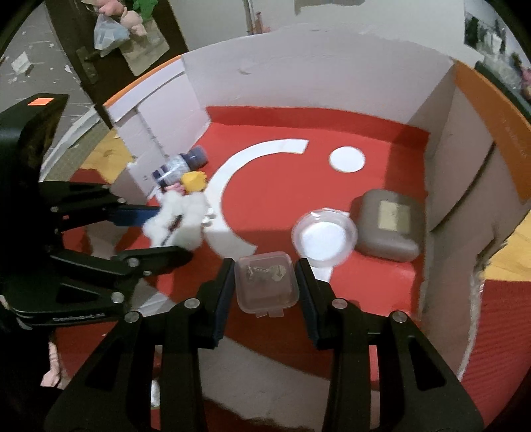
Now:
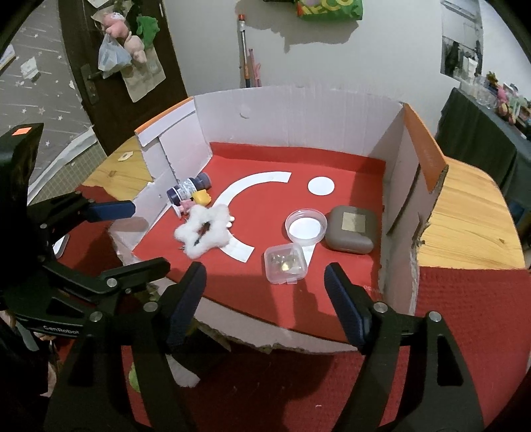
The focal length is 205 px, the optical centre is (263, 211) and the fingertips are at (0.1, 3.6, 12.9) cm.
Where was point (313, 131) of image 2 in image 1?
[337, 88]
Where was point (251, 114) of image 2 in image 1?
[254, 69]
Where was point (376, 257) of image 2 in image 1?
[419, 266]
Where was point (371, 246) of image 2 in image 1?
[415, 253]
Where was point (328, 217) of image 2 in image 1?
[359, 207]
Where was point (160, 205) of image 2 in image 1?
[146, 189]
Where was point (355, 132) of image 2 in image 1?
[391, 92]
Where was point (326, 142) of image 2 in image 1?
[354, 102]
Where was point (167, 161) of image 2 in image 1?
[151, 135]
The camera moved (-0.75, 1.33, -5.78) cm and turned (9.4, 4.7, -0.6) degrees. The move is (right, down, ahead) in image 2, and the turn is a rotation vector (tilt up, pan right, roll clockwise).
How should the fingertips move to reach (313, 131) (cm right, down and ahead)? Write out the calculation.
Match in image 1: (337, 88)
Lens distortion: too large to triangulate
Depth by eye ≈ 22.9 cm
Right of the camera ≈ 6.1 cm
Down from the camera ≈ -9.7 cm
Offset = (right, down, depth) − fingertips = (6.1, -9.7, 22.9) − (0.1, 3.6, 12.9) = (6.0, -13.3, 10.0) cm
Between the fingers? no
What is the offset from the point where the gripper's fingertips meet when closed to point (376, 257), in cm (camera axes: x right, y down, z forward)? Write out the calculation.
Match in image 1: (419, 266)
Lens distortion: too large to triangulate
Depth by eye ≈ 16.3 cm
Right of the camera ≈ 10.3 cm
Down from the camera ≈ 4.2 cm
Offset = (right, down, depth) − fingertips = (10.3, 4.2, 16.3) − (0.1, 3.6, 12.9) = (10.2, 0.6, 3.4) cm
Between the fingers? no
